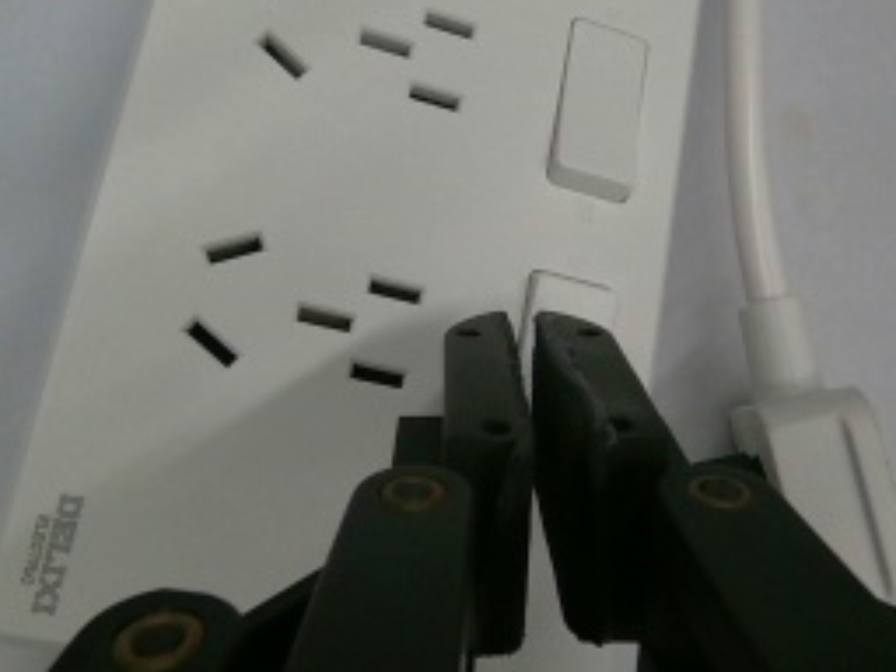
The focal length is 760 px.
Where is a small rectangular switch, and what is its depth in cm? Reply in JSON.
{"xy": [596, 138], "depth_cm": 12.1}
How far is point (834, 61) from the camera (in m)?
0.163
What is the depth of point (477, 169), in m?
0.117
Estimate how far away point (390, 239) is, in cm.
11.2
